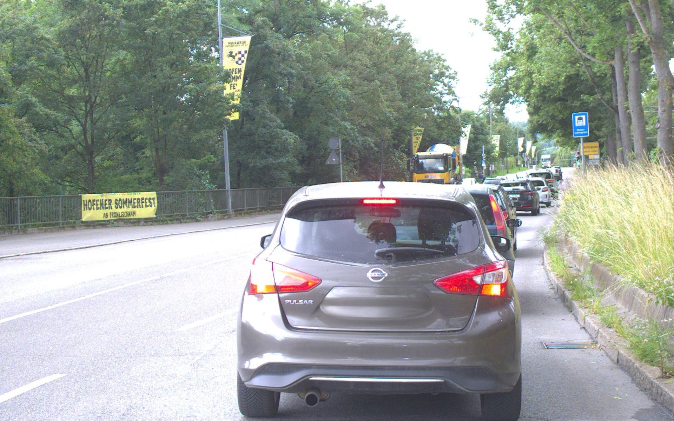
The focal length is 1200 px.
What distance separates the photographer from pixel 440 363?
22.5 ft

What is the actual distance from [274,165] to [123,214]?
1527 cm

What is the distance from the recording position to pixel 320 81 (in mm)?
60933

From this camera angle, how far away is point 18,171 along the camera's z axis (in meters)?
40.5

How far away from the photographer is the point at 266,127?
56.2 m

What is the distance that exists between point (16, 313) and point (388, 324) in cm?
800

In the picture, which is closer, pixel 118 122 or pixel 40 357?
pixel 40 357

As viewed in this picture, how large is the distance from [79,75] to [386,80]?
96.3ft

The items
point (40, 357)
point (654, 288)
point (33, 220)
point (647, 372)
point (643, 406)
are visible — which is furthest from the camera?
point (33, 220)

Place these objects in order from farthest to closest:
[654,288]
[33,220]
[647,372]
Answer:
[33,220]
[654,288]
[647,372]

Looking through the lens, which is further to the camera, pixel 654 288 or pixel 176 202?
pixel 176 202

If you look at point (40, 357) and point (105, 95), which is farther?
point (105, 95)

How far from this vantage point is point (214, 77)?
155 ft

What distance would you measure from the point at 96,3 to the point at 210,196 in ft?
27.9

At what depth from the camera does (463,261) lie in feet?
23.6

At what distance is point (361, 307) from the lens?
6.98 m

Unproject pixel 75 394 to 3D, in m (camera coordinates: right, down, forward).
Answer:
(-1.84, 1.33, 8.56)

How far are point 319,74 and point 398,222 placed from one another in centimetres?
5356

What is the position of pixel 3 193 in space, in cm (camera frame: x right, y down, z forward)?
(-1109, -42, 4028)

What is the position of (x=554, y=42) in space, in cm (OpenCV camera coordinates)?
(995, -737, 5446)

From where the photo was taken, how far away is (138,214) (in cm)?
4273

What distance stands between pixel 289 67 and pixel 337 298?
5049 cm

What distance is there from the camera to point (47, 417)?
7785mm
